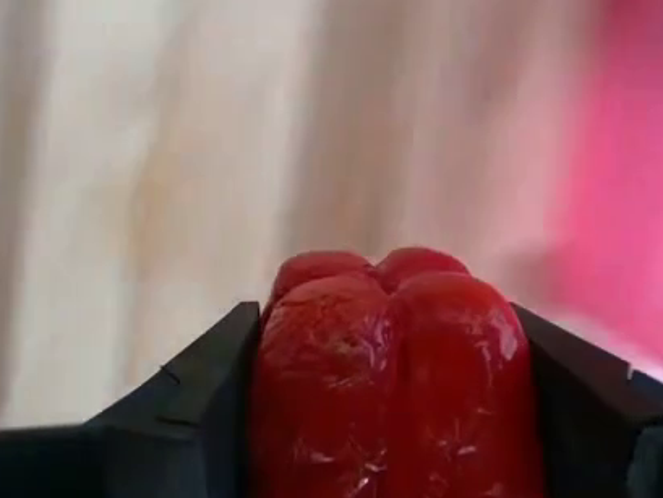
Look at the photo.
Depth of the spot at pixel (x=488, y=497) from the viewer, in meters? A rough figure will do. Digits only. 0.07
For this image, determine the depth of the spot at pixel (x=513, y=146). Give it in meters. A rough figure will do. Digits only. 0.23
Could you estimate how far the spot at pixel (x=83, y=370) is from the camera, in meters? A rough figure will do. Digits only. 0.20
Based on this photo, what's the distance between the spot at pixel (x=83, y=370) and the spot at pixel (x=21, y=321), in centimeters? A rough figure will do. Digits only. 3
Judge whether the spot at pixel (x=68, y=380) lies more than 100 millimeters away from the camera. yes
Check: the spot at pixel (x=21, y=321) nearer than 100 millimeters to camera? no
